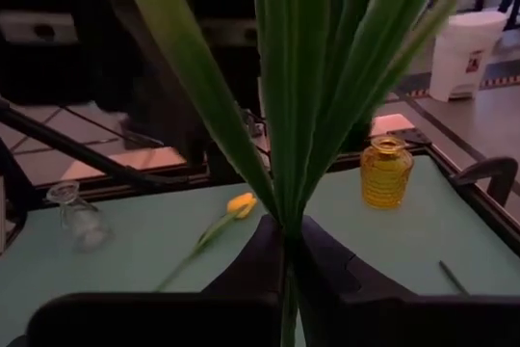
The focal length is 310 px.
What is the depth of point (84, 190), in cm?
58.7
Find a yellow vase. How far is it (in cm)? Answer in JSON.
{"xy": [387, 160], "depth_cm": 43.8}
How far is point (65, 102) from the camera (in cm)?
13.3
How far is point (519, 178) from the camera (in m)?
1.781
